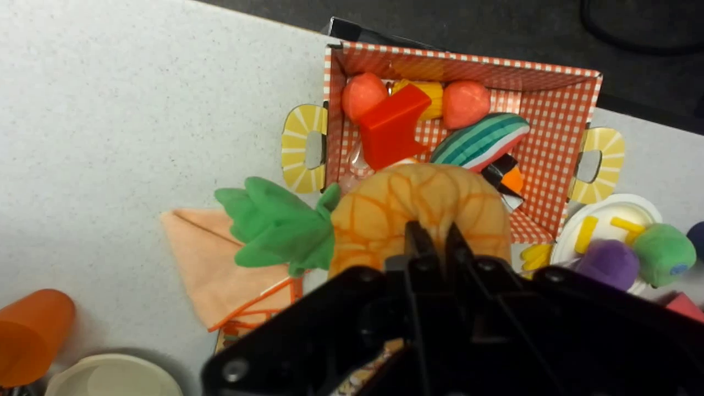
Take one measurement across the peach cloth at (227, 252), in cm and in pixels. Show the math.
True size ≈ 12.5 cm
Edges: (212, 209), (247, 310)
Size in pixels = √((247 - 212)² + (310 - 209)²) = 107 px
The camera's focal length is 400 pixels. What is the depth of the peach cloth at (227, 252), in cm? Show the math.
Depth = focal length · true size / size in pixels = 400 · 12.5 / 107 = 46.7 cm
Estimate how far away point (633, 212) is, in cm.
55.6
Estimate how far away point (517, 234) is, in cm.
43.5
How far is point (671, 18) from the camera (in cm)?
143.1
